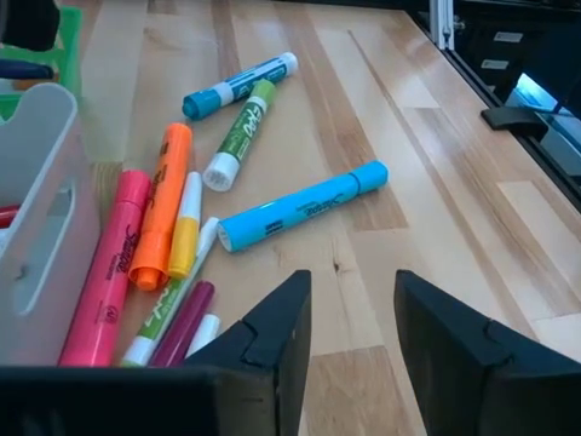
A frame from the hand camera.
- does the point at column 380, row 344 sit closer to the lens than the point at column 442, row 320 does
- No
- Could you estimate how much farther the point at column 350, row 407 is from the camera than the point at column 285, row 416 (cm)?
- 10.6 cm
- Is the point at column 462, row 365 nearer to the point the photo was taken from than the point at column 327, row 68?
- Yes
